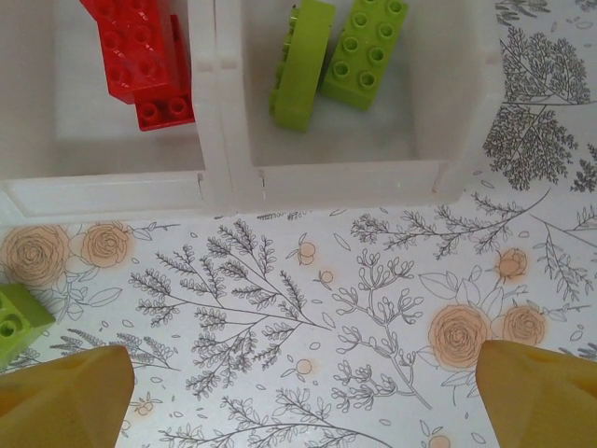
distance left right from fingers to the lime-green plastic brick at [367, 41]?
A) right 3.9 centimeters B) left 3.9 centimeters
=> A
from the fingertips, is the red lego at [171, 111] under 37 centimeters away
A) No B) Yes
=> B
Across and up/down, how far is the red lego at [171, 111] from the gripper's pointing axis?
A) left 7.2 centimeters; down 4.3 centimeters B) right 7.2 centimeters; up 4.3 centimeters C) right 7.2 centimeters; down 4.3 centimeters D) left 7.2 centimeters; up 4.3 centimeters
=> D
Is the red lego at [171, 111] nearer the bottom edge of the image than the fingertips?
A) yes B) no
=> B
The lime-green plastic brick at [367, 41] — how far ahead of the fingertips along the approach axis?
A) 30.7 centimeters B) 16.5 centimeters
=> B
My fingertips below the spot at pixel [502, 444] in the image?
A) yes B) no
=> B
